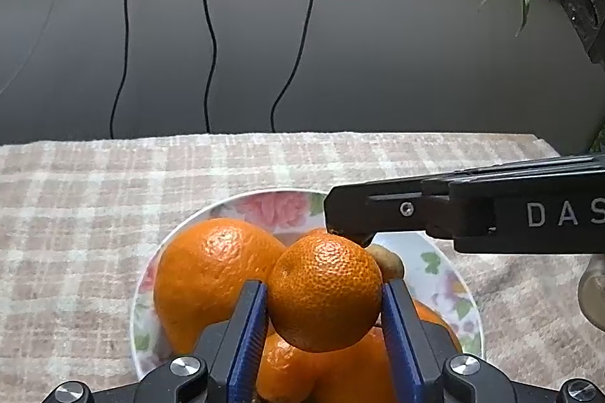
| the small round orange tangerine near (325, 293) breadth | 3 cm. |
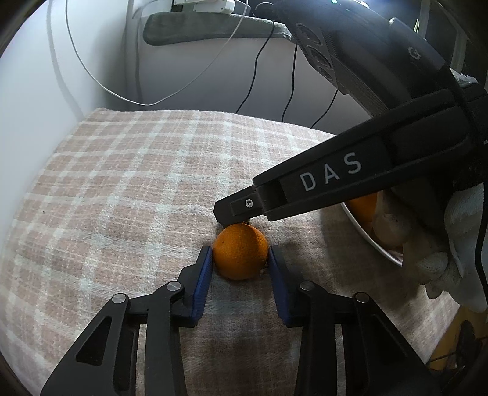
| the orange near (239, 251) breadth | 3 cm. |
